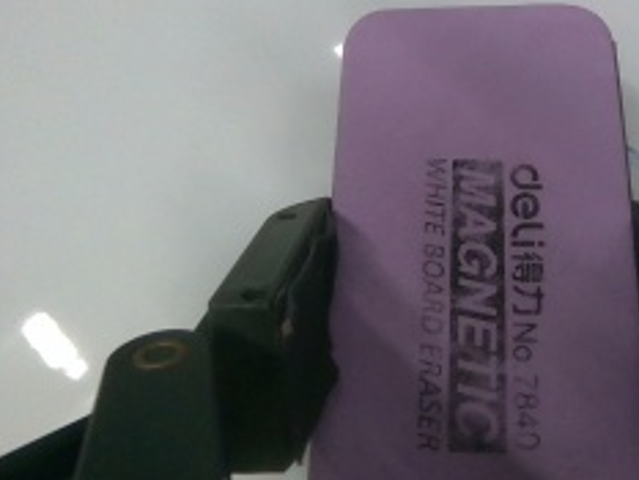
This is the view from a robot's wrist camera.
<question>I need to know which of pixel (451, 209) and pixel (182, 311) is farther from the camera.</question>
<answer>Pixel (182, 311)</answer>
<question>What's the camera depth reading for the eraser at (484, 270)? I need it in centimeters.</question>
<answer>Roughly 8.1 centimetres</answer>
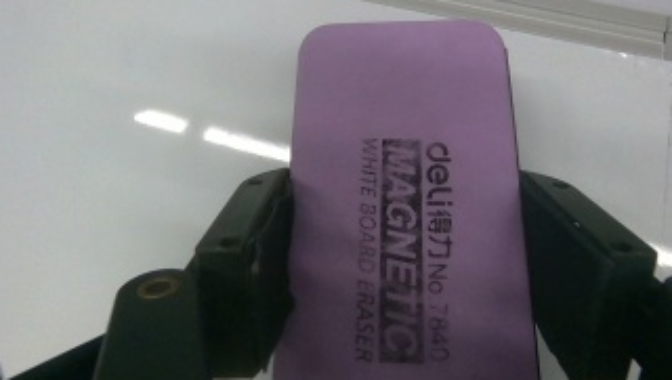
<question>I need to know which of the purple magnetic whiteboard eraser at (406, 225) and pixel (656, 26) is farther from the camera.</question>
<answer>Pixel (656, 26)</answer>
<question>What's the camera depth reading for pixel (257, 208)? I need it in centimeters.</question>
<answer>Roughly 7.8 centimetres</answer>
